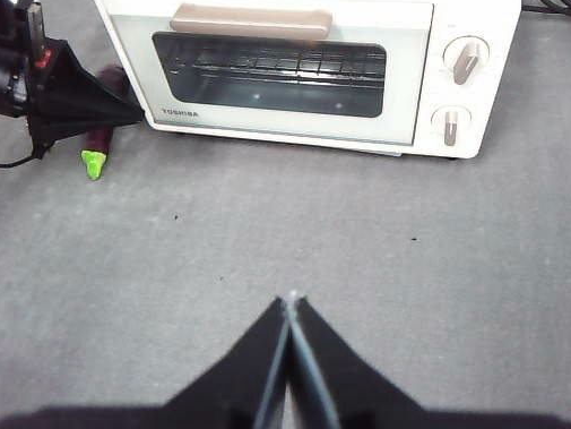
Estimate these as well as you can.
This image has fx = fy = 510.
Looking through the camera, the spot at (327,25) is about 40.7 cm away.
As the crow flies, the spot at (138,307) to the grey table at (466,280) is 30.8 cm.
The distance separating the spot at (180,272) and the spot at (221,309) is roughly 6.0 cm.
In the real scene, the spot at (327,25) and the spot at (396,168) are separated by 20.2 cm, point to point.
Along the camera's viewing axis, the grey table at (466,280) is 47.3 cm out.
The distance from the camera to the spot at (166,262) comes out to 51.1 cm.
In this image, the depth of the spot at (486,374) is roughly 42.2 cm.
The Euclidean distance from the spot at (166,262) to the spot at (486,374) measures 31.0 cm.
